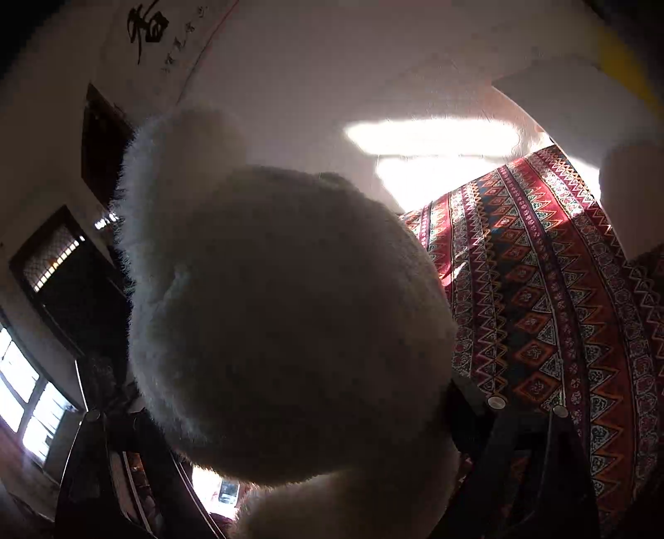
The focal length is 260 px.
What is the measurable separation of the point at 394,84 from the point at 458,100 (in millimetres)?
160

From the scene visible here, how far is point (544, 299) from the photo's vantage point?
0.188 meters

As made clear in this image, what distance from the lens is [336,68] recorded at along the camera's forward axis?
0.471 metres

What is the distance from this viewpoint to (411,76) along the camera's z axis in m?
0.428

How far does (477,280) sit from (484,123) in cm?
45.3

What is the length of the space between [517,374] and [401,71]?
635 mm

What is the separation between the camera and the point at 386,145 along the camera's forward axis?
23.16 inches

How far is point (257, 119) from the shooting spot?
642mm

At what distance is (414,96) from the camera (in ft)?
1.524

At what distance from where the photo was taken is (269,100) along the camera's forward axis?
23.12 inches

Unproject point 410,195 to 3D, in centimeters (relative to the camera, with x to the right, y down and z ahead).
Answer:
(23.9, -24.6, 66.4)

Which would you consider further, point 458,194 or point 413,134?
point 413,134

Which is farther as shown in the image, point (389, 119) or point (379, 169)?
point (379, 169)

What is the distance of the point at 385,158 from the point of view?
0.615 m

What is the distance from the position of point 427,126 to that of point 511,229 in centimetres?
38.3

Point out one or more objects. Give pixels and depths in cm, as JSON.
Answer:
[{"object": "tablecloth", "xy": [539, 299], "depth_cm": 19.3}]

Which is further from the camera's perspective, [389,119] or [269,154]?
[269,154]

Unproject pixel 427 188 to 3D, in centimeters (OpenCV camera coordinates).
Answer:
(27.9, -25.9, 63.0)
